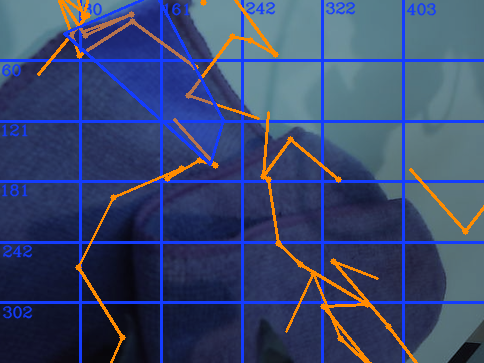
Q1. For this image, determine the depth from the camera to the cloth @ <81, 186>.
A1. The camera is 11.6 cm from the cloth @ <81, 186>.

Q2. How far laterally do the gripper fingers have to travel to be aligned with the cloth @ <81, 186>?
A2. Roughly 3.6 cm left.

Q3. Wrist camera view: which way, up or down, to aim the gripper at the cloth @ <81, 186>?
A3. Needs to go up.

